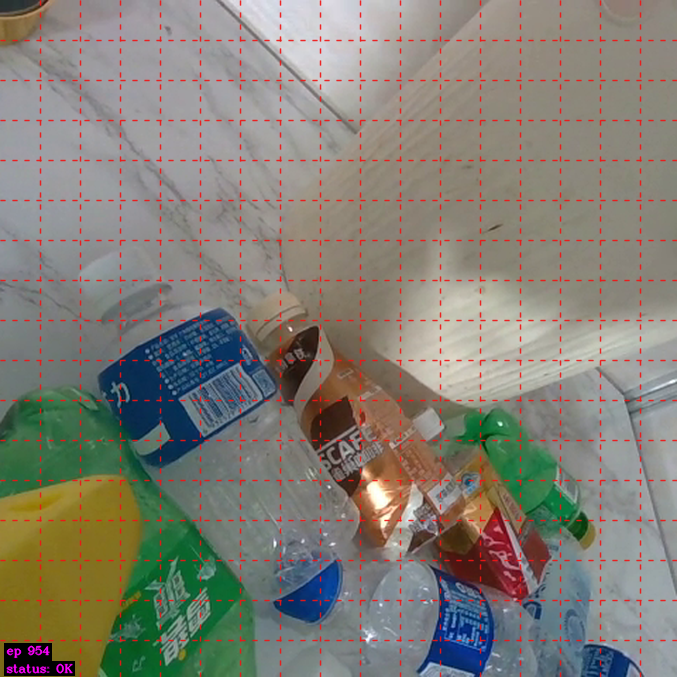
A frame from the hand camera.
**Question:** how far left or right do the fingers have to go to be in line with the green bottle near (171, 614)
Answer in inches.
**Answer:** 3.0 to the left

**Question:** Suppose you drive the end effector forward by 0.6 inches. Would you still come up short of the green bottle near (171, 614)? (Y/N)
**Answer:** Y

